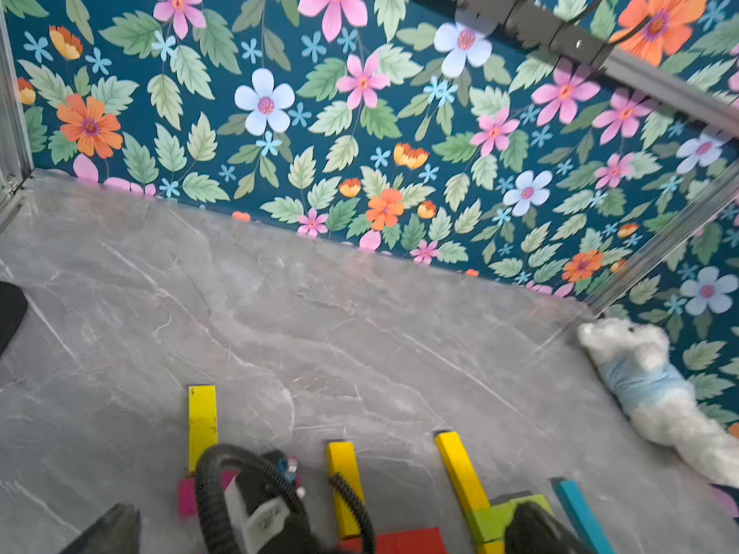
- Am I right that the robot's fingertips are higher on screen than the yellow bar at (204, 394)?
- No.
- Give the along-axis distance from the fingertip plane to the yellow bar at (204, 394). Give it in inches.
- Something like 10.7 inches.
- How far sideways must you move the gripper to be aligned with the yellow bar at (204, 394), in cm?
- My estimate is 14.1 centimetres to the left.
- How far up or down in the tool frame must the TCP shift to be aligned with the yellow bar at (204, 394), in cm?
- Move the gripper 18.4 centimetres down.
